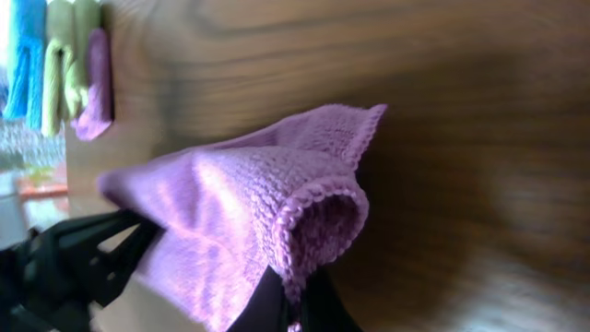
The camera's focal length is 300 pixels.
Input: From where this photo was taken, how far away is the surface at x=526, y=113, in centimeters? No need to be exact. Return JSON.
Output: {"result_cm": 8}
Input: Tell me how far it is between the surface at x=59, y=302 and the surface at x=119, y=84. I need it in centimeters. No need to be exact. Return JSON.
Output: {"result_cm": 26}
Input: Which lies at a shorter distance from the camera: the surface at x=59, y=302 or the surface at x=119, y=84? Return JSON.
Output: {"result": "surface at x=59, y=302"}
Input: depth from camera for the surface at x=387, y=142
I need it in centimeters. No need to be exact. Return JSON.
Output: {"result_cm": 11}
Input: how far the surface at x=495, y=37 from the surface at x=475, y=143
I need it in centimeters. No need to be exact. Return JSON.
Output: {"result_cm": 3}
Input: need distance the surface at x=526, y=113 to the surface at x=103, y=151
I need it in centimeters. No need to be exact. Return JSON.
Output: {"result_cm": 51}
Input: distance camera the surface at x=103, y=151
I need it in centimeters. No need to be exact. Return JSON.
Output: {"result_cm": 45}
